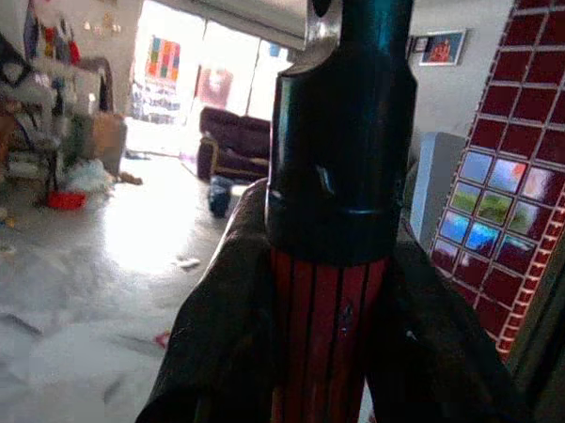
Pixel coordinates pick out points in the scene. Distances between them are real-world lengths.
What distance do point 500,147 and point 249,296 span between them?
2.044 feet

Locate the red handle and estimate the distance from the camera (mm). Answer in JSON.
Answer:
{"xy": [328, 348], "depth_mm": 67}

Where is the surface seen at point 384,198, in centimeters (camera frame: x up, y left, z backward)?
(0.2, -1.5, -5.8)

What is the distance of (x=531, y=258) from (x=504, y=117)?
21.3 centimetres

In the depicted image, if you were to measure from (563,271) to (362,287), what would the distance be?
22.94 inches

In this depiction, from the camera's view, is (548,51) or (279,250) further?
(548,51)

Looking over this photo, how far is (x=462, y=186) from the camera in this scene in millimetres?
624

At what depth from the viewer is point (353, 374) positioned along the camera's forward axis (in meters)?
0.071

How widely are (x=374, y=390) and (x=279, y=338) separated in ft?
0.061

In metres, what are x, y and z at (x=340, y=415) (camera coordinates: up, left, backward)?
(-0.039, -0.011, -0.075)

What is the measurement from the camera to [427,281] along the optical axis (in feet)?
0.210

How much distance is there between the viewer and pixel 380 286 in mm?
66

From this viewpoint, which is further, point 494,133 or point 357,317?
point 494,133

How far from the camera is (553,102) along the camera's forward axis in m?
0.517

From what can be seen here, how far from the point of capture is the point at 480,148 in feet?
1.975

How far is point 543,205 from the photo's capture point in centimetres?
51.7

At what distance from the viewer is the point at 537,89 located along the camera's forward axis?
0.536m

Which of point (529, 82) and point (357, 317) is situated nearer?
point (357, 317)
